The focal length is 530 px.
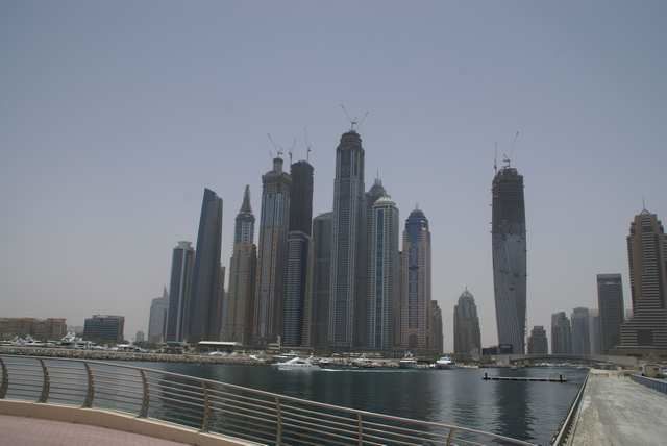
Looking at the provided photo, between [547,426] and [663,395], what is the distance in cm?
1361

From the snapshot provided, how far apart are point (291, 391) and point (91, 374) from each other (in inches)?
2621

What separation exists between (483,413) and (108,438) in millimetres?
51709

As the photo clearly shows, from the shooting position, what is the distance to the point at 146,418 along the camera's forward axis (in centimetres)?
1232

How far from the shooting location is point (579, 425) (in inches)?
1105

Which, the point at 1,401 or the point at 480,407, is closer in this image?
the point at 1,401

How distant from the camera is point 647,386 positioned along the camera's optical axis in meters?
67.8

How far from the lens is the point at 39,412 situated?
13.3 meters

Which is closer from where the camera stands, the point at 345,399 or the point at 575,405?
the point at 575,405

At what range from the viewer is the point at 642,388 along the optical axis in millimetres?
65188

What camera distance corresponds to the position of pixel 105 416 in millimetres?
12633

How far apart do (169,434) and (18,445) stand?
9.42ft

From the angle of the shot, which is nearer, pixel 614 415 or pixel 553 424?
pixel 614 415

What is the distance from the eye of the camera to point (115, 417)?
41.1ft

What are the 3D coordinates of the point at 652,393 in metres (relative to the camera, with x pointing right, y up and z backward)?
(32.75, -17.47, -54.62)

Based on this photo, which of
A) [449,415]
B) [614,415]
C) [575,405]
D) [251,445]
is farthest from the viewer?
[449,415]

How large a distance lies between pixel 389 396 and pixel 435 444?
40984 millimetres

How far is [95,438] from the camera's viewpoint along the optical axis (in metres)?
11.4

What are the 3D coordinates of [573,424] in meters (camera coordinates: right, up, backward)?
(13.04, -10.95, -28.92)

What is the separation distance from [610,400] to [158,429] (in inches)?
1739

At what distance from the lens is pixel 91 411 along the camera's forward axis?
12.8 m

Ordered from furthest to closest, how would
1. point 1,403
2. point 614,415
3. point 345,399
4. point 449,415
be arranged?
1. point 345,399
2. point 449,415
3. point 614,415
4. point 1,403

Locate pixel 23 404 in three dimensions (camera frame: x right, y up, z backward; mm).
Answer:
(-7828, -4591, -13453)
